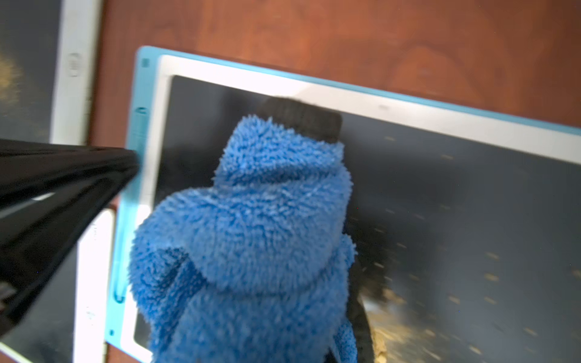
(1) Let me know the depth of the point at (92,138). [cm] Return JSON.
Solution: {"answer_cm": 13.2}
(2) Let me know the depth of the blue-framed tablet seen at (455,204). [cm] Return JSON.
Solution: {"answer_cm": 8.8}
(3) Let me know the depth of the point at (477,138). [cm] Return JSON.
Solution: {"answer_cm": 8.5}
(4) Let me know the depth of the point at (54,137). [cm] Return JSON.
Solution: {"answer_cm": 13.7}
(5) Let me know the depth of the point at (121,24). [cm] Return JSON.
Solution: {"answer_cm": 11.9}
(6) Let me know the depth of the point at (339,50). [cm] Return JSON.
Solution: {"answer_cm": 9.5}
